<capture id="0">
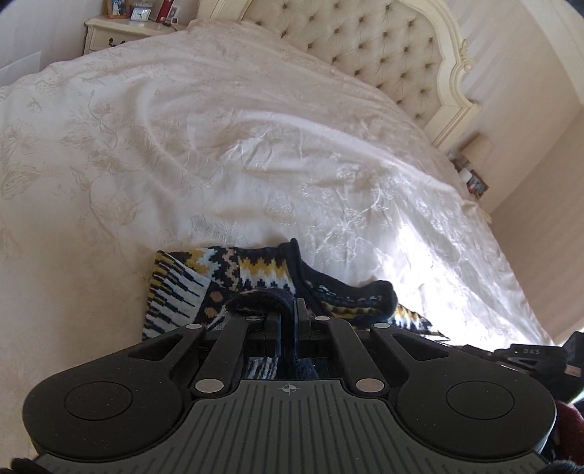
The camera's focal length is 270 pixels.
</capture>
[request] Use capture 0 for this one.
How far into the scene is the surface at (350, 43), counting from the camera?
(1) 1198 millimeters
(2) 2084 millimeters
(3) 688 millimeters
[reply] 1
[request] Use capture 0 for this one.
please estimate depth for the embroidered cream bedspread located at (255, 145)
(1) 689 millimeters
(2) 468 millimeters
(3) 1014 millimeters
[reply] 2
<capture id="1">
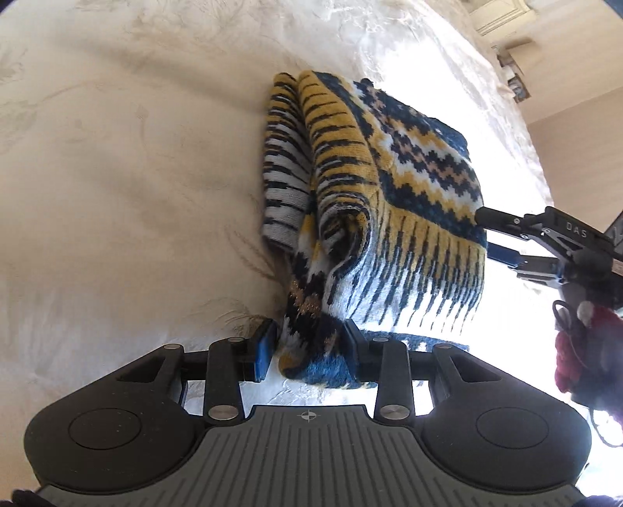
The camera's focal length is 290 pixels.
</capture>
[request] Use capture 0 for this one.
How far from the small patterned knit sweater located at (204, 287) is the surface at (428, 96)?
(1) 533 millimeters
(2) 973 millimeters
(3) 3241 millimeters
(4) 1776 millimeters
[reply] 4
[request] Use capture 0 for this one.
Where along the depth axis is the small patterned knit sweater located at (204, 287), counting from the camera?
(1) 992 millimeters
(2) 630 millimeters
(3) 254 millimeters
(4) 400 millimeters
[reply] 3
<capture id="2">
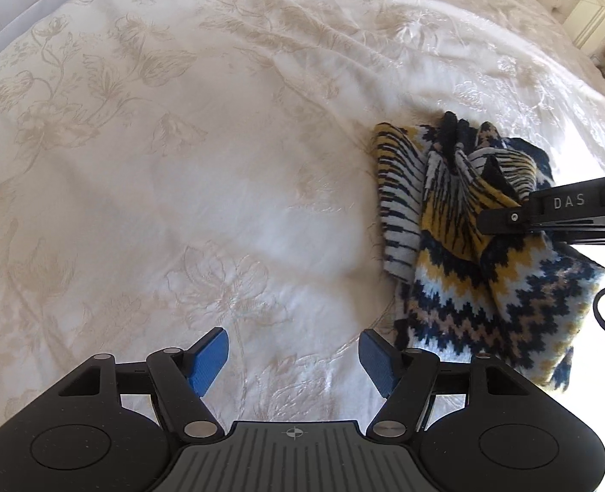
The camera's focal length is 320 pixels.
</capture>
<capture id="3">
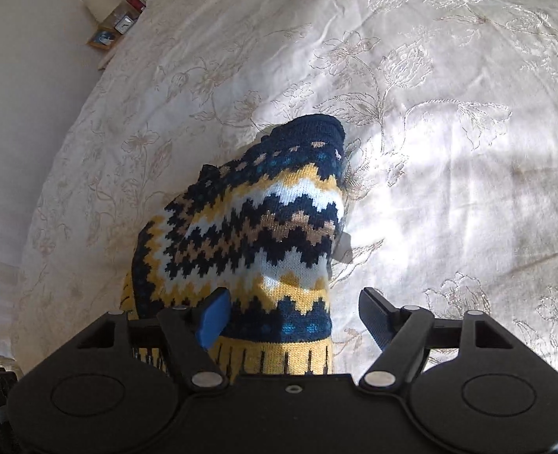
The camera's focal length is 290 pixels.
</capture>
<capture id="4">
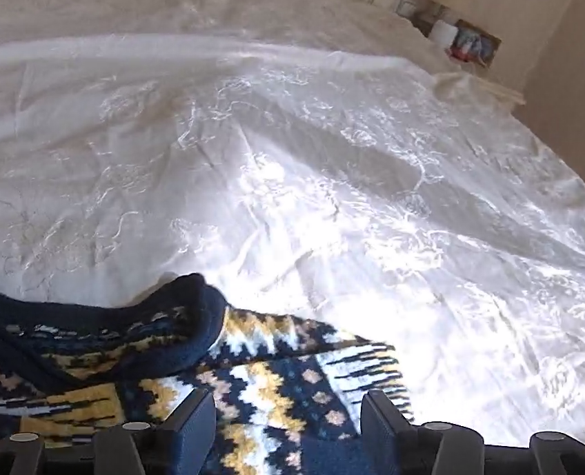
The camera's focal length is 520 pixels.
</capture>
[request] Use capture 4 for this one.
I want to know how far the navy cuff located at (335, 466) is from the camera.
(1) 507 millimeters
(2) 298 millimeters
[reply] 2
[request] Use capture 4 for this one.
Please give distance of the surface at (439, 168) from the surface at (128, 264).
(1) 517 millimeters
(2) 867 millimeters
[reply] 1
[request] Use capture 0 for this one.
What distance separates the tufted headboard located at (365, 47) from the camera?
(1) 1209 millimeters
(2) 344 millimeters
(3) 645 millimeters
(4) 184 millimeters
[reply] 1
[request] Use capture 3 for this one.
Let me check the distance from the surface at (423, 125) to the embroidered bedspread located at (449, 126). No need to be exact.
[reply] 20 millimeters
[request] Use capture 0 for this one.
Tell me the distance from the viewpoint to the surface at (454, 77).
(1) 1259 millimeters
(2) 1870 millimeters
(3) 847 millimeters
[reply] 1
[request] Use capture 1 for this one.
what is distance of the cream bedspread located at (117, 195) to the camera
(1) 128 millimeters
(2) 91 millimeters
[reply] 1
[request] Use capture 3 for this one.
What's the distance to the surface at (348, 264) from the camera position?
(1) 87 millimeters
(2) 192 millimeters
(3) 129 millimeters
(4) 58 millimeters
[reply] 2
